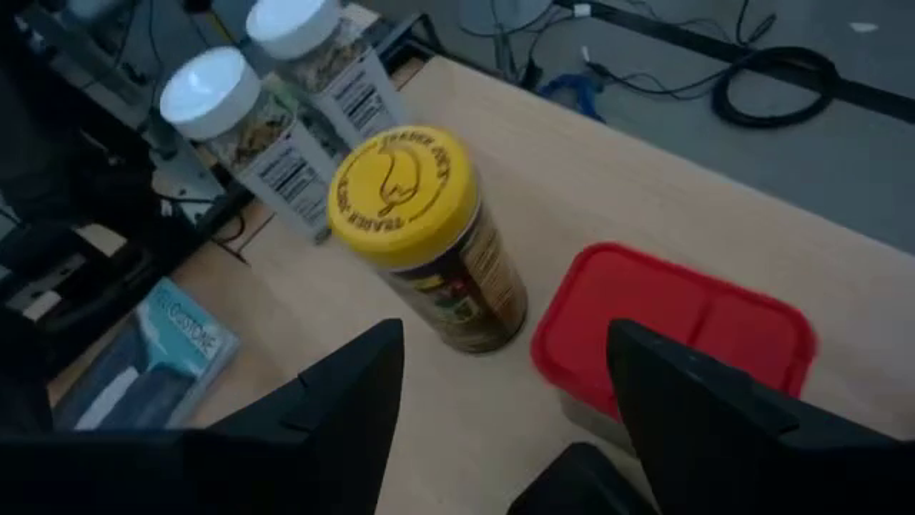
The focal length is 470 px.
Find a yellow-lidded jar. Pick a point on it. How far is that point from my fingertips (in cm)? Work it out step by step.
Where the fingertips would meet: at (507, 339), depth ≈ 10.9 cm
Yellow-lidded jar: at (408, 215), depth ≈ 13.6 cm
Ahead = object depth - fingertip depth = 13.6 - 10.9 = 2.7 cm
Right of the fingertips ≈ -2.6 cm
Down from the fingertips ≈ -3.2 cm
Distance = √(ahead² + right² + down²) = √(2.7² + (-2.6)² + (-3.2)²) = 4.9 cm
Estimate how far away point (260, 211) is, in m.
0.532
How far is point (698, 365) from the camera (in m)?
0.079
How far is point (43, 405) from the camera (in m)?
0.278
